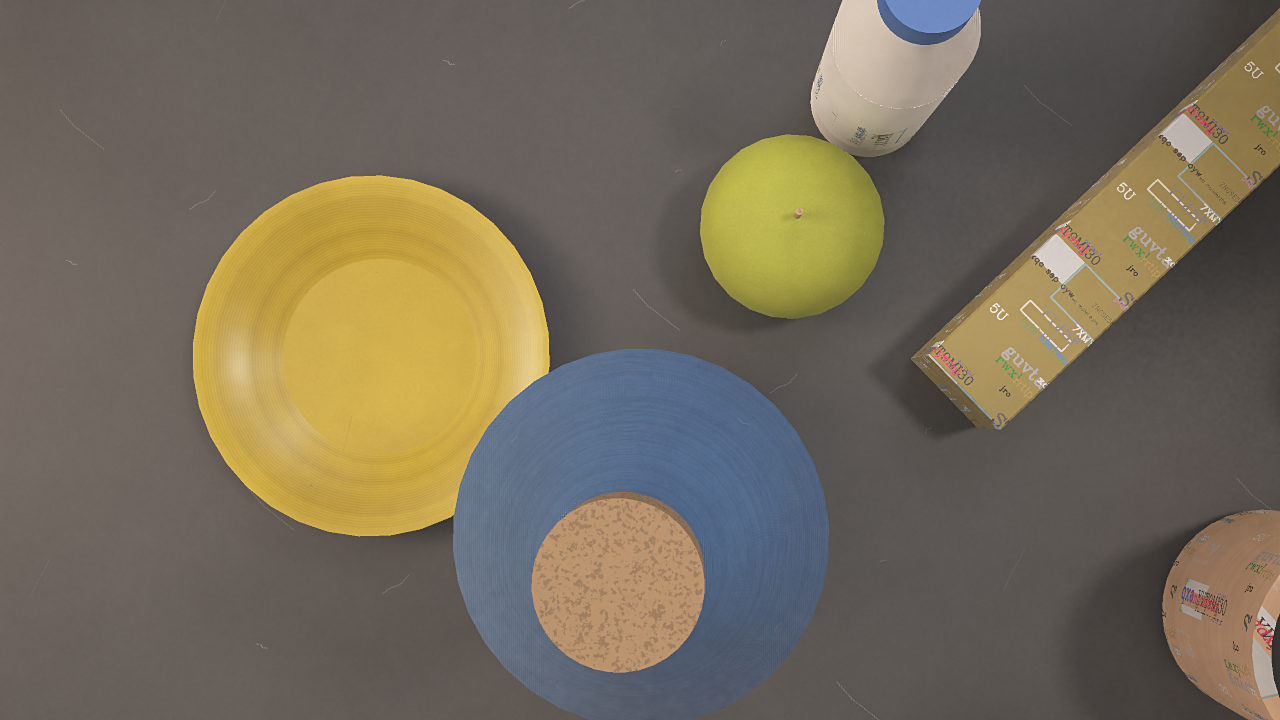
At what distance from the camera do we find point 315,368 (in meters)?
0.539

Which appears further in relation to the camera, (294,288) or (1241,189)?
(294,288)

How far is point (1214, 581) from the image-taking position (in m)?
0.475

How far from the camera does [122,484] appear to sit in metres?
0.546

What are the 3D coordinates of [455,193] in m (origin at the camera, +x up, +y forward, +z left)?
(0.070, 0.543, 0.077)

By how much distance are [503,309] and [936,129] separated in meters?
0.192

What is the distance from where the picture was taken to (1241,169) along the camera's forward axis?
0.485 metres

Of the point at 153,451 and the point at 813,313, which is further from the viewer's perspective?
the point at 153,451

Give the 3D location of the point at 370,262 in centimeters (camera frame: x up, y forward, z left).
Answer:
(4.1, 53.9, 11.2)

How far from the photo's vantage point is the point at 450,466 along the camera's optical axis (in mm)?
527

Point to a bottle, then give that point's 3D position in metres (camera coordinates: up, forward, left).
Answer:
(640,537), at (-0.031, 0.224, 0.000)

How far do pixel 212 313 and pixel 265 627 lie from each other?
0.434 ft

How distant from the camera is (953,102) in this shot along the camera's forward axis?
1.751 feet

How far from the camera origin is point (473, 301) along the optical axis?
1.752ft

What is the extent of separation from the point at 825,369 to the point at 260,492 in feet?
0.769

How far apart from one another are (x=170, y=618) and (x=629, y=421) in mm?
346

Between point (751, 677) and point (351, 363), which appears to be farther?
point (351, 363)

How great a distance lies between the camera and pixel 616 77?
54.1 centimetres
